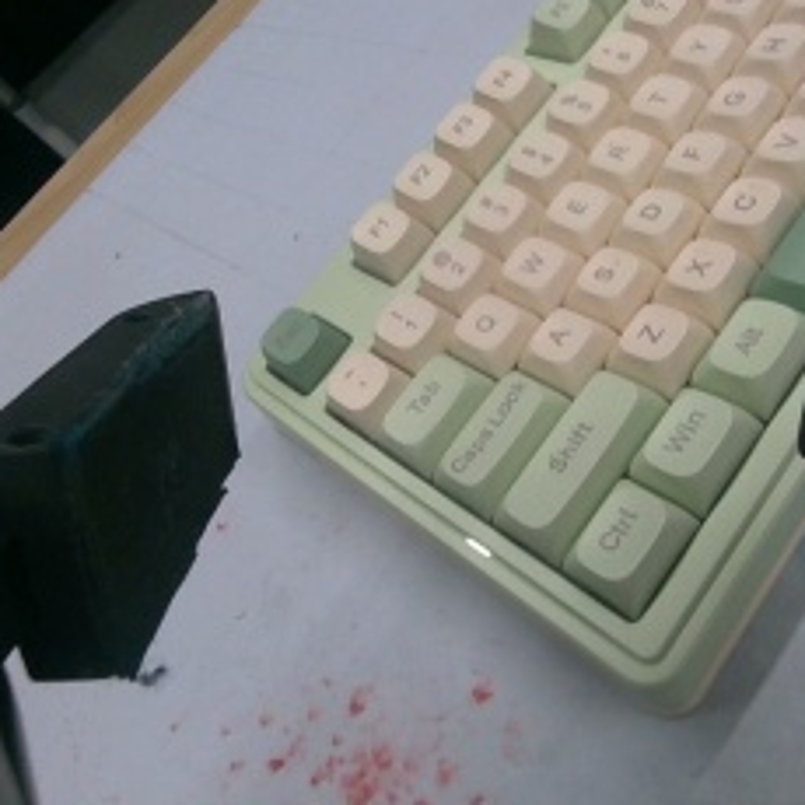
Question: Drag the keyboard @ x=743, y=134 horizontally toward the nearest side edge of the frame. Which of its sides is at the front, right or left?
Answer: right

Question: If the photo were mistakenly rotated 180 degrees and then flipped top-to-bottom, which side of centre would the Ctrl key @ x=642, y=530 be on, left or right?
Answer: left

